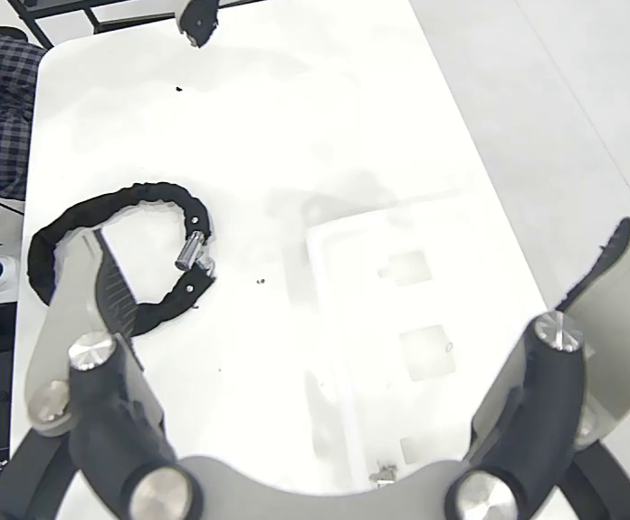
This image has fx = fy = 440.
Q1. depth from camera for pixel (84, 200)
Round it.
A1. 56 centimeters

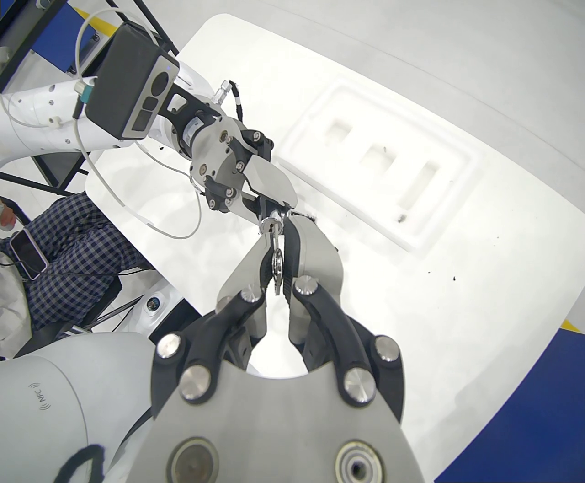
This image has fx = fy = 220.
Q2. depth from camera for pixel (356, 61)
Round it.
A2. 110 centimeters

